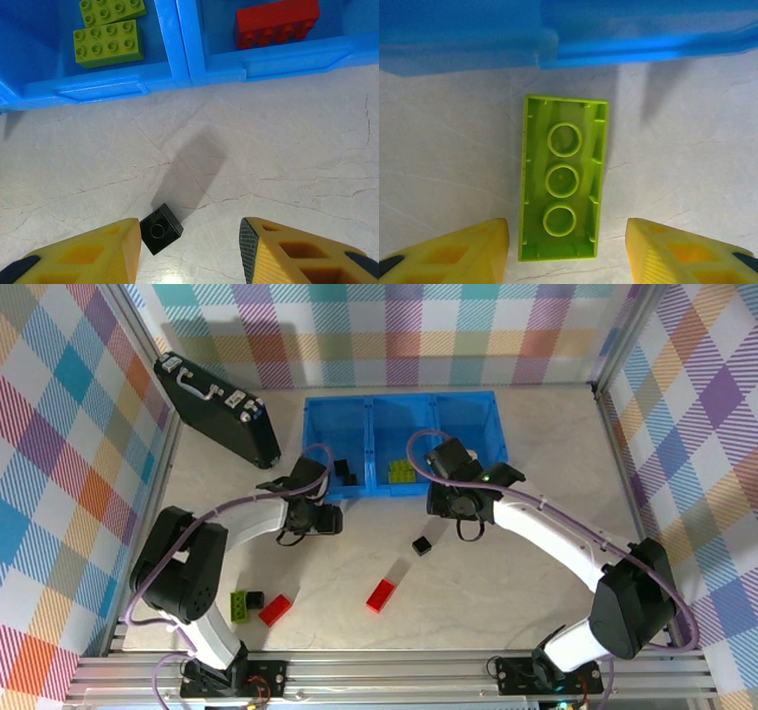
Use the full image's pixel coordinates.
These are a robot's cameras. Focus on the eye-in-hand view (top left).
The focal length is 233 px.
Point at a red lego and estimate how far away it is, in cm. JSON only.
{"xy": [277, 22], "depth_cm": 18.5}
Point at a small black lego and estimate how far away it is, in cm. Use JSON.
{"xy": [161, 228], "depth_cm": 20.8}
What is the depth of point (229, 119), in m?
0.223
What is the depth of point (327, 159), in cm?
21.0
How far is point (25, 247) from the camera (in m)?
0.250
